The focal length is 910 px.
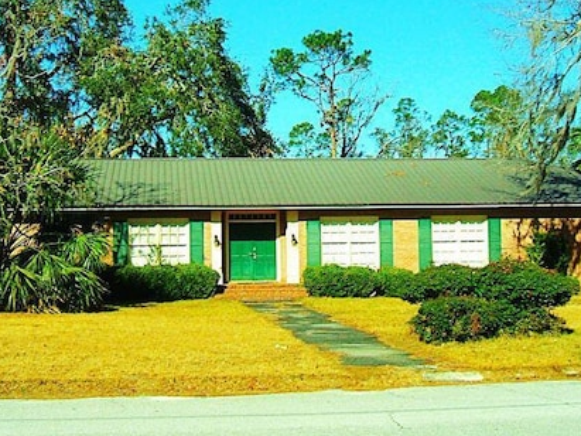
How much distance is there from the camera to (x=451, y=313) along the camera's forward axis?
1393 cm

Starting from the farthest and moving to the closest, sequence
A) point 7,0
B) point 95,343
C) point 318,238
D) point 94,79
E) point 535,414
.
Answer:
point 94,79 → point 318,238 → point 7,0 → point 95,343 → point 535,414

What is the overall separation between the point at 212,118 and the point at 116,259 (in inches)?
496

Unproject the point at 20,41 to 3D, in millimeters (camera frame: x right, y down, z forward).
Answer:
(-7142, -4656, 24024)

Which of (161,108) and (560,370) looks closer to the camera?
(560,370)

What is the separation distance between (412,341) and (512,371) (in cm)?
334

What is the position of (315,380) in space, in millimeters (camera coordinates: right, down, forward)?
(305, 1941, 10990)

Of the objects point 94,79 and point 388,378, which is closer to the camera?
point 388,378

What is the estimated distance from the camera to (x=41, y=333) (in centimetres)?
1625

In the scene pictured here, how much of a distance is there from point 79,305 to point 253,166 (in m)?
11.6

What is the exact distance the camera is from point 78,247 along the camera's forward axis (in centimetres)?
2109

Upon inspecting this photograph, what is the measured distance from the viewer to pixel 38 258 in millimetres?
20974

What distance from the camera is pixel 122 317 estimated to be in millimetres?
19924

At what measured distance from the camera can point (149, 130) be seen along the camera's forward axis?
127ft

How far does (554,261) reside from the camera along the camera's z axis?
27776mm

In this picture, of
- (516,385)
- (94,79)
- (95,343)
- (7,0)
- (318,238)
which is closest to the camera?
(516,385)

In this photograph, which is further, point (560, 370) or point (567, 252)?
point (567, 252)

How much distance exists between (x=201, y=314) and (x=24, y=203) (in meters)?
4.89

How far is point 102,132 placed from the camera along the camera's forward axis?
3658 cm

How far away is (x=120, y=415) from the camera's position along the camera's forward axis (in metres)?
8.72

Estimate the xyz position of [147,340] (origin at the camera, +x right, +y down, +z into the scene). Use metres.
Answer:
(-2.35, 2.01, 15.06)

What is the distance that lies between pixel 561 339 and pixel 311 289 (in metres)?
12.2

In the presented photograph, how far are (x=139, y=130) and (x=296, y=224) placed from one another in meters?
13.2
